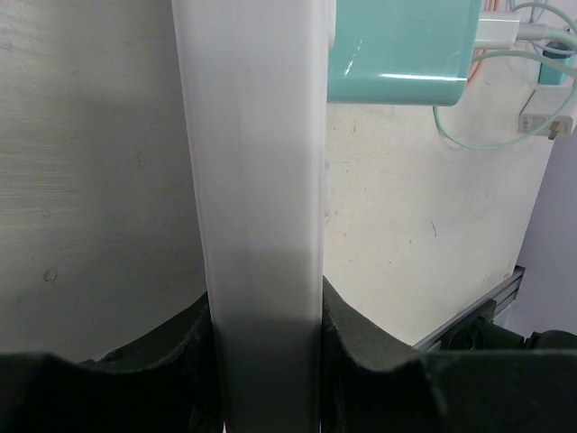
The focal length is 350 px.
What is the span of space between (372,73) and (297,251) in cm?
5.2

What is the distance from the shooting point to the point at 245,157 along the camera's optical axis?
0.246 ft

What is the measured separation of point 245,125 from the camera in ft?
0.24

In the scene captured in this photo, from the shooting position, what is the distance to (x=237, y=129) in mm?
73

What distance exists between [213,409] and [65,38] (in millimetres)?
112

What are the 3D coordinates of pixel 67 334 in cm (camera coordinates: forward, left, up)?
(12.1, 7.9, -4.0)

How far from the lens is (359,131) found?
207 millimetres

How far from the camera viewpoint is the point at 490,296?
22.28 inches

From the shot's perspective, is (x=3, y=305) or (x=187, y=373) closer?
(x=187, y=373)

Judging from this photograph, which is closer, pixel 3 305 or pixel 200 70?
pixel 200 70

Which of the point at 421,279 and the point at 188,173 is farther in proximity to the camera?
the point at 421,279

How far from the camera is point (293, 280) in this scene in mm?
87

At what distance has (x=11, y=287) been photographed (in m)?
0.11

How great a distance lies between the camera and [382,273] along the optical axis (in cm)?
28.0

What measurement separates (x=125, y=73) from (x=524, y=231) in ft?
2.29

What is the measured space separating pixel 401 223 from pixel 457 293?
224 mm

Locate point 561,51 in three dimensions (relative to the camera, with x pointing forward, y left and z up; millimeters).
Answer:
(397, -305, 191)

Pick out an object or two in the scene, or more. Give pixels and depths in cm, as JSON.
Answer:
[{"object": "power strip", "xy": [257, 180], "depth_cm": 7.7}]
